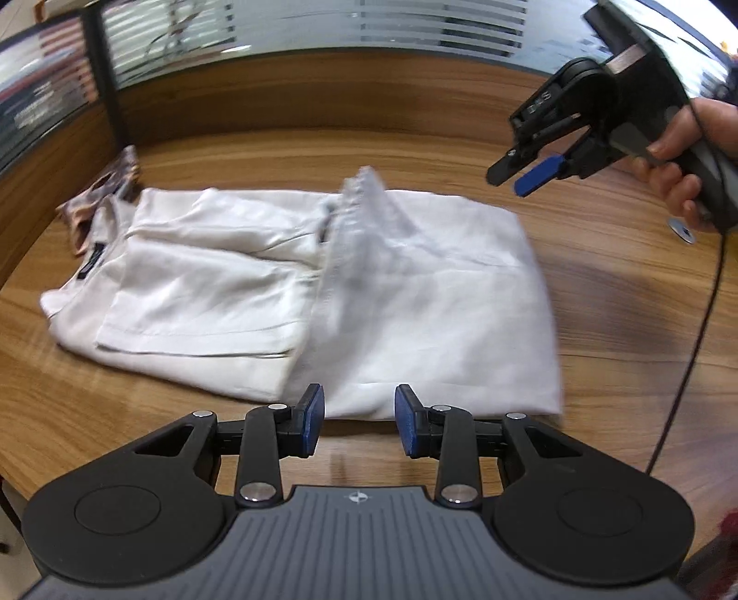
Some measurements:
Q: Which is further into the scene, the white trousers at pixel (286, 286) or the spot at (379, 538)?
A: My answer is the white trousers at pixel (286, 286).
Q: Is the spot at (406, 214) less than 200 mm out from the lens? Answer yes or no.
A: no
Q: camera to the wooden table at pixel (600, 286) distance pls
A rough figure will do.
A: Roughly 27 cm from the viewpoint.
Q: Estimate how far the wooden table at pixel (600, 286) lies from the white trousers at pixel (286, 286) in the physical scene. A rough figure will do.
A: Straight line: 28 cm.
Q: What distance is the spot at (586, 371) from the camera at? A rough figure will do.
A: Roughly 22 cm.
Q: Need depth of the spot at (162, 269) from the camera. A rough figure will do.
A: Estimated at 28 cm.
